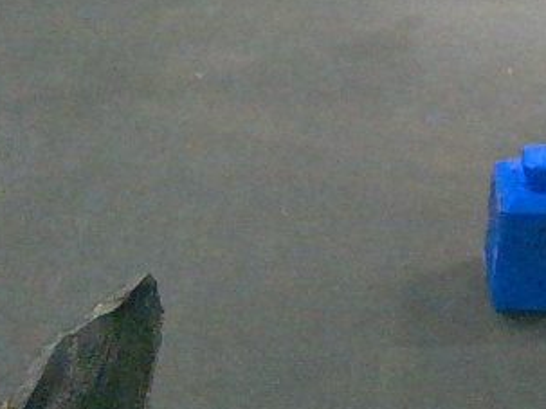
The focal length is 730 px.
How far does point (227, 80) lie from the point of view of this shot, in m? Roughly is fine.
about 0.67 m

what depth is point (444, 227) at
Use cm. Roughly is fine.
about 46 cm

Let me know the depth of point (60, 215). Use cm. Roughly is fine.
about 51 cm

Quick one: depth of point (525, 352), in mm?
about 373 mm

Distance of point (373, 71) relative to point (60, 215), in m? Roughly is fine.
about 0.31 m

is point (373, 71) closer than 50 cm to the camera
no

